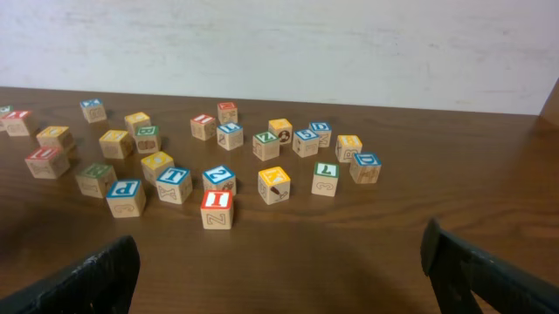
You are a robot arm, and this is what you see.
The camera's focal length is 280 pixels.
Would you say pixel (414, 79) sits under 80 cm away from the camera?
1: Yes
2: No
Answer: 1: Yes
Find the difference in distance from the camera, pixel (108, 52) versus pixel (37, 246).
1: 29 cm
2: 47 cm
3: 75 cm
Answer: 1: 29 cm
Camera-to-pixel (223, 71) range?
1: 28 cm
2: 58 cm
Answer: 2: 58 cm
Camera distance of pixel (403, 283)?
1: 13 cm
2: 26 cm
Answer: 2: 26 cm
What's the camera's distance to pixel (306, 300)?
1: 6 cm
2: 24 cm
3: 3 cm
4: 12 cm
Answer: 2: 24 cm
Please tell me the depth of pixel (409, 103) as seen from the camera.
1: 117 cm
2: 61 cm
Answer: 2: 61 cm
